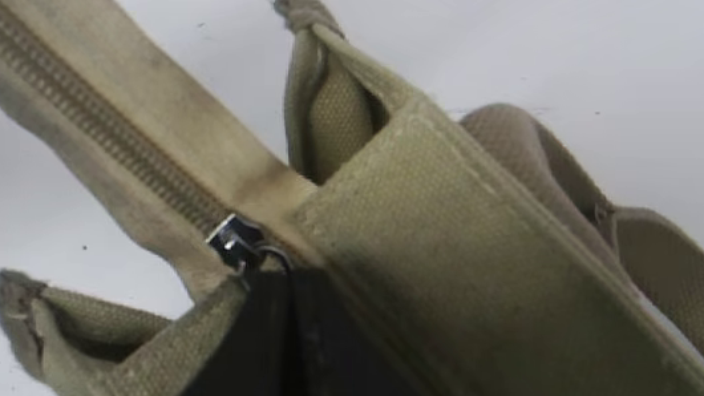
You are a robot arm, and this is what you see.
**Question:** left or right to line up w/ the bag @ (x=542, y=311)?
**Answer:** right

